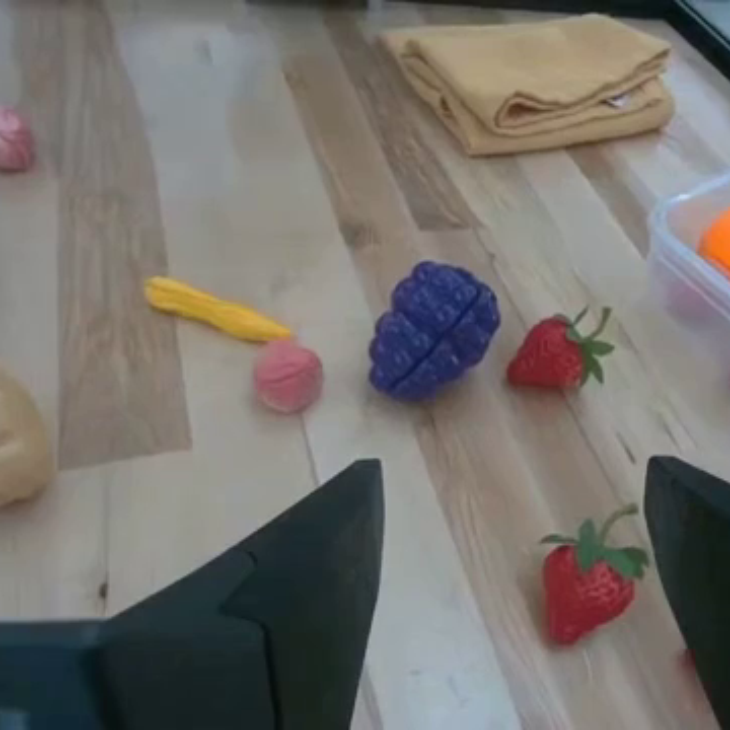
Would the tan cloth @ (530, 84) appear on the left or right if this photo were shown mirrored? left
The strawberry @ (589, 568) would end up on which side, right or left, if the picture were turned through 360°? right
If a curtain were drawn across the photo starting from the left edge, would the strawberry @ (589, 568) be hidden before the centre is? no
